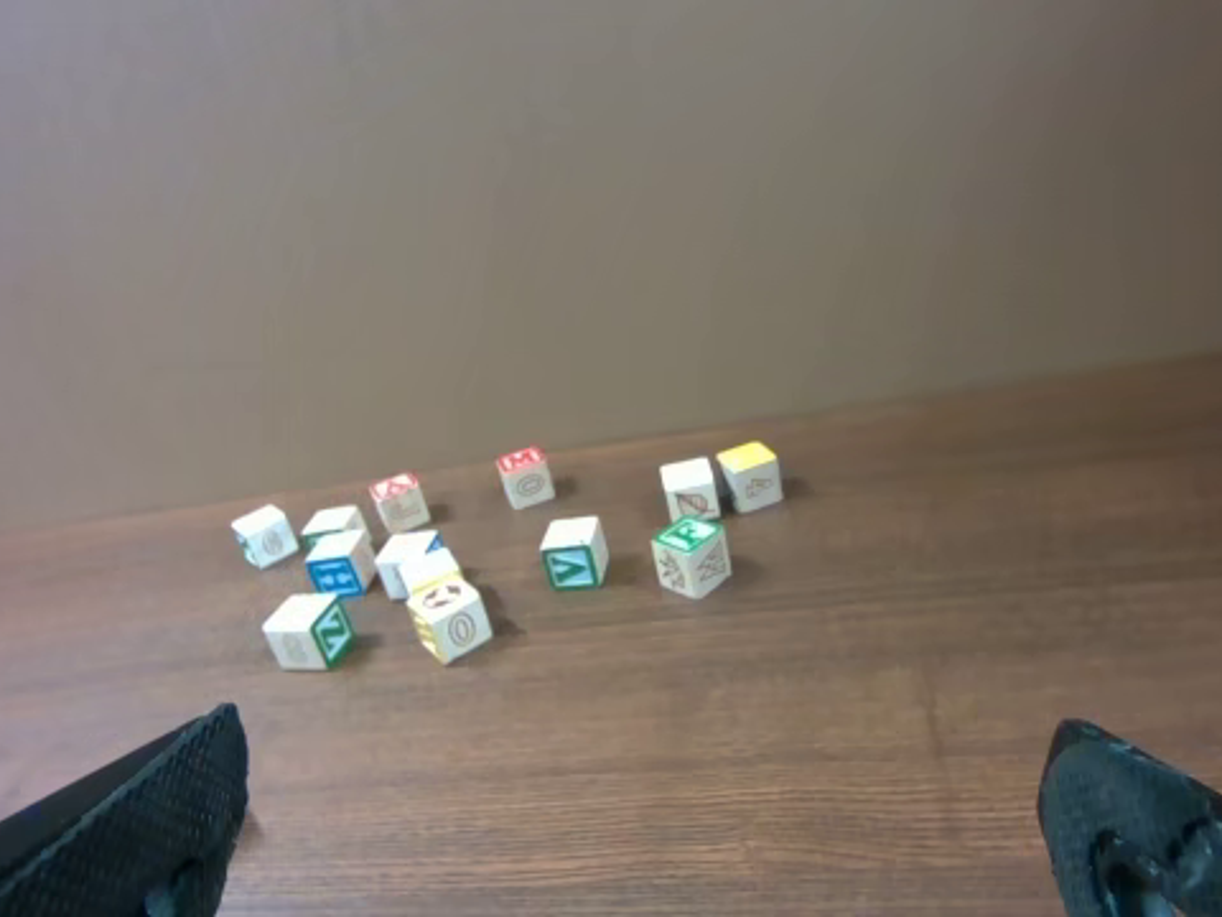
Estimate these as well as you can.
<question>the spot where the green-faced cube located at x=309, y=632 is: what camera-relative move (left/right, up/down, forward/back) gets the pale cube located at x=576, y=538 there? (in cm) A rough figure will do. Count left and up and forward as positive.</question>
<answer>(14, -5, -3)</answer>
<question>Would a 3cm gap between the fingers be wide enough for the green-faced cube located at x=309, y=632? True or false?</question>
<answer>False.</answer>
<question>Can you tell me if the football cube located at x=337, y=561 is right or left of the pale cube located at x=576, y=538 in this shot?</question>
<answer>left</answer>
